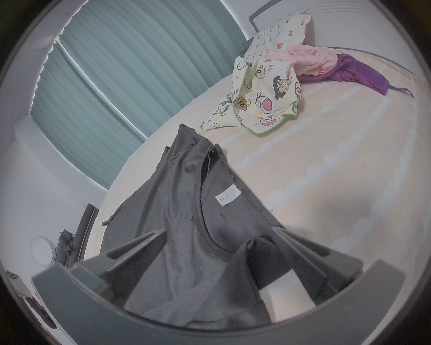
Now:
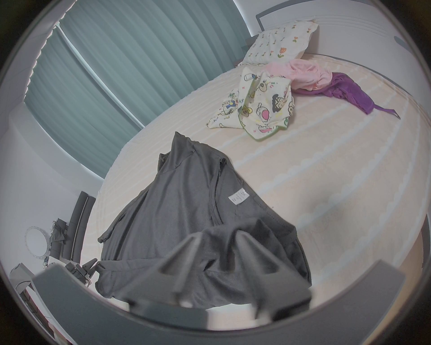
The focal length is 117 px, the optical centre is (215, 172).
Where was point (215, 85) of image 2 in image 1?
[213, 90]
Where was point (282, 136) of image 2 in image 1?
[293, 127]
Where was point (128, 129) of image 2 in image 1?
[132, 142]
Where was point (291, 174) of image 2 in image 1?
[312, 176]
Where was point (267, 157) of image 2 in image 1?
[274, 156]
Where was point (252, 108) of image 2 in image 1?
[250, 99]
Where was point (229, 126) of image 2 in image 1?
[225, 125]
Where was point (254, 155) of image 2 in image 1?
[256, 154]
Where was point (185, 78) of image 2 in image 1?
[185, 88]
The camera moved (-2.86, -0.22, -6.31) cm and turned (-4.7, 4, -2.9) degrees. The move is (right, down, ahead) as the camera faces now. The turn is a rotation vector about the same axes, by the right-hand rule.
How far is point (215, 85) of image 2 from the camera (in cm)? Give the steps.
In image 1: (213, 90)
Lens distortion: too large to triangulate
Depth ≈ 76.8 cm
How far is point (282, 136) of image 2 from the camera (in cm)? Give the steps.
In image 1: (293, 127)
Lens distortion: too large to triangulate
Depth ≈ 22.5 cm
